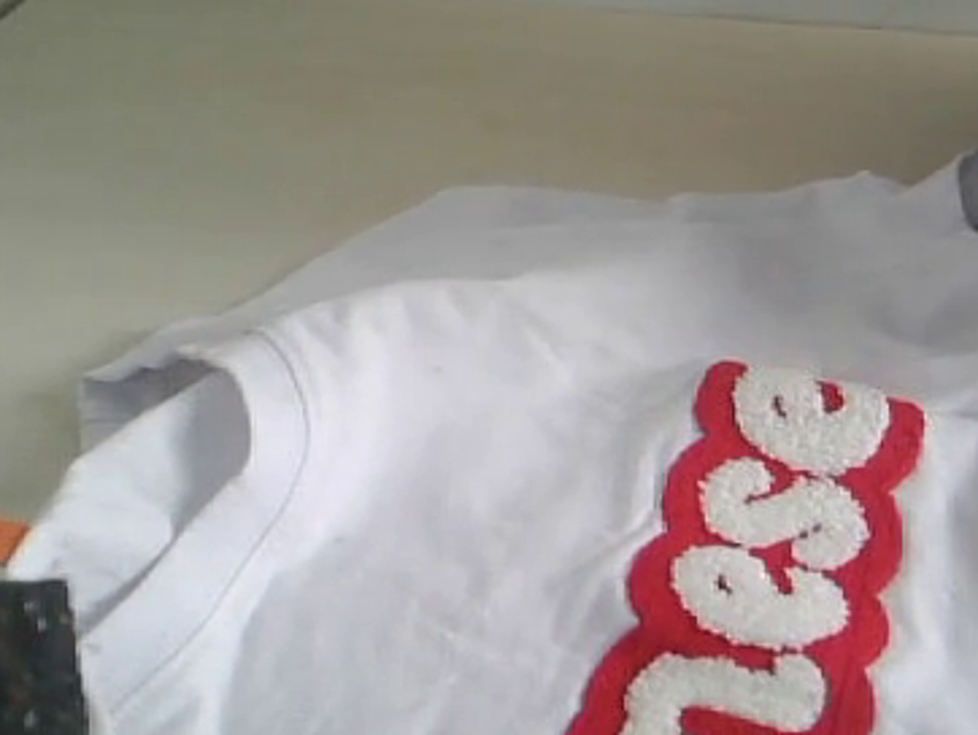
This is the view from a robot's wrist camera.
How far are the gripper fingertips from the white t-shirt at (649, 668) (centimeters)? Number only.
21.6

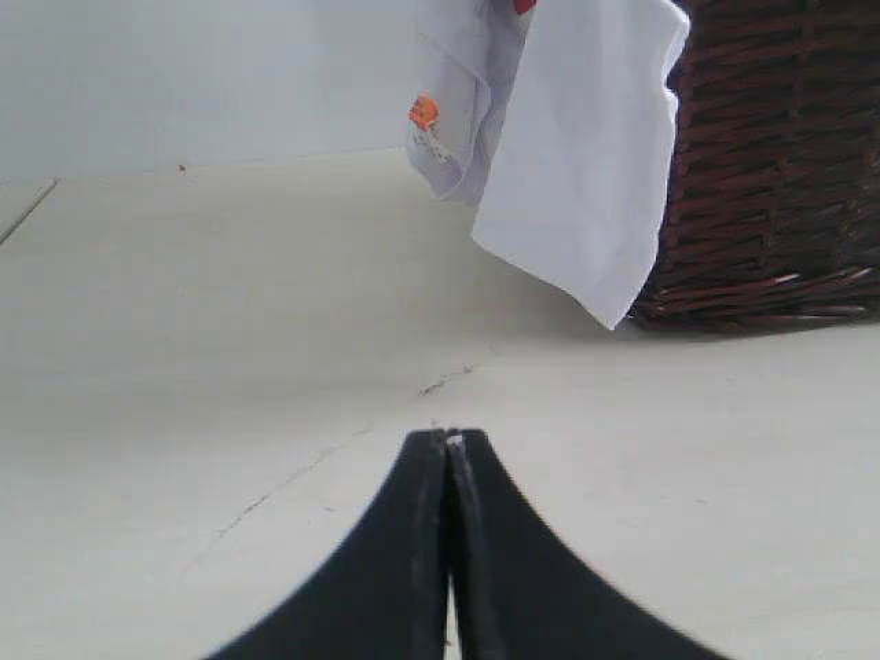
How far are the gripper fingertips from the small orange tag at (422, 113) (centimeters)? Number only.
31.6

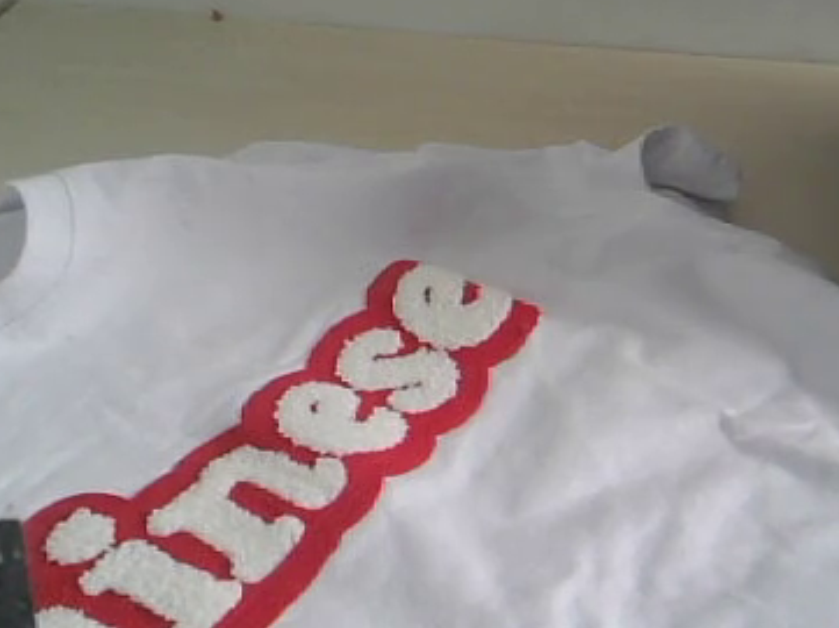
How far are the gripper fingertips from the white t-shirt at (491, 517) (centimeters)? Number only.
24.0

